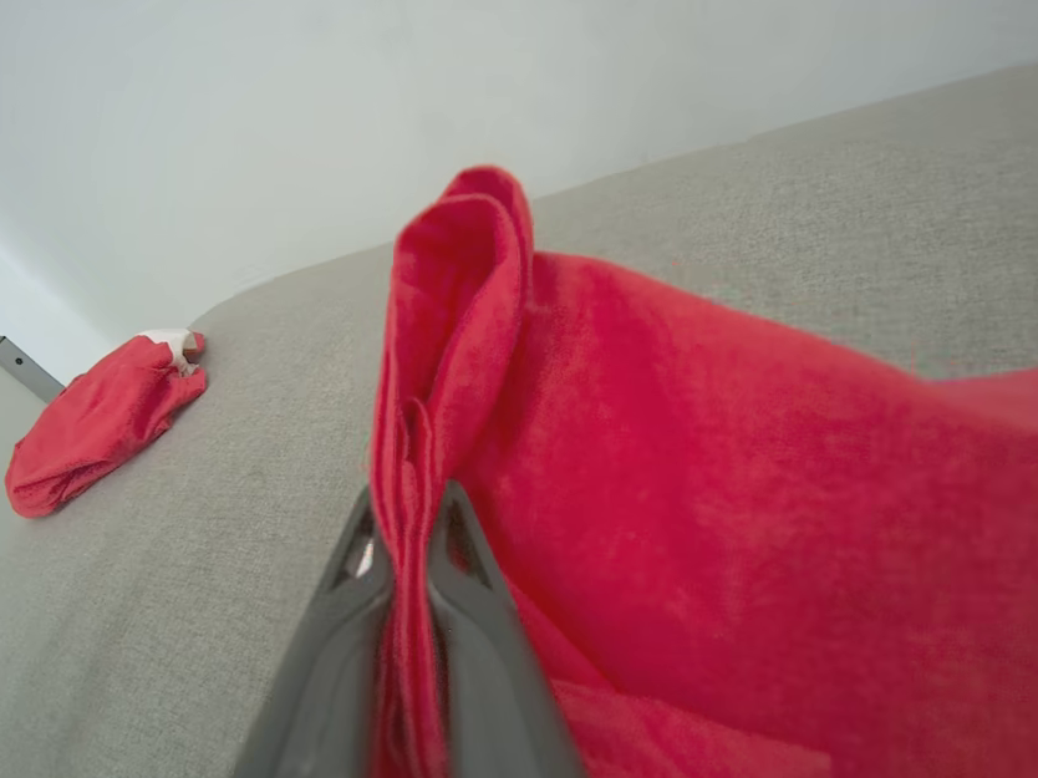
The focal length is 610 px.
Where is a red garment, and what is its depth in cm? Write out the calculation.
Location: (110, 413)
Edges: (6, 488), (173, 366)
Apparent size = sqrt((173 - 6)^2 + (488 - 366)^2) = 207 px
Real size: about 15.1 cm
Depth = focal length * real size / apparent size = 610 * 15.1 / 207 = 44.5 cm
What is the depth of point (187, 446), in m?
0.382
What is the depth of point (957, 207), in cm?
20.9
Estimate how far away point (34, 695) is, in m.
0.308
